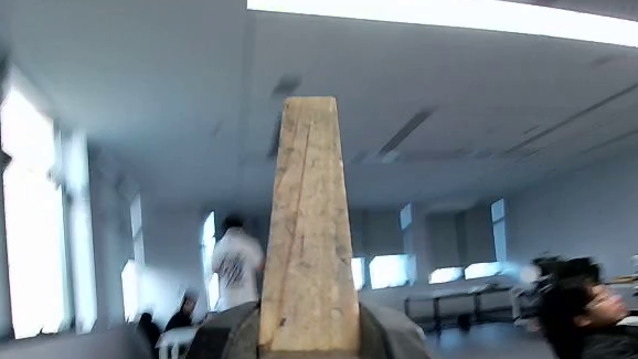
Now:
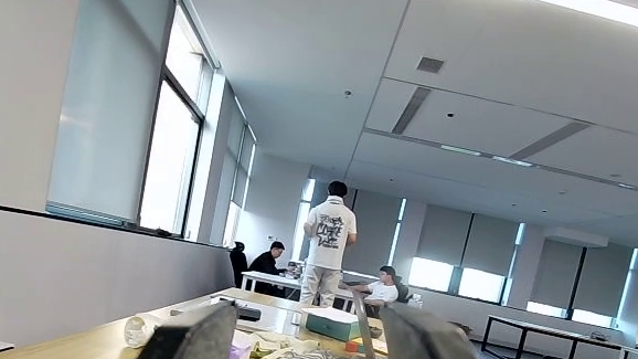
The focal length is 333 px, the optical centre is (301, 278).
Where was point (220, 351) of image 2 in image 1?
on the gripper
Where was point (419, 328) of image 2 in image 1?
on the gripper
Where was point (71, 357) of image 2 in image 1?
out of view
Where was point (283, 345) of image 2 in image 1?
out of view
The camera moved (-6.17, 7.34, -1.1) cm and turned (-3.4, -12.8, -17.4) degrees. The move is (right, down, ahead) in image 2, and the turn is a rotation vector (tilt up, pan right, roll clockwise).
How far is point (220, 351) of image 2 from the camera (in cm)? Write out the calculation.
Same point in image 1: it moves with the camera, so can't triangulate
Estimated depth ≈ 8.7 cm
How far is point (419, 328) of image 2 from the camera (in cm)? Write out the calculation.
Same point in image 1: it moves with the camera, so can't triangulate
Estimated depth ≈ 7.2 cm
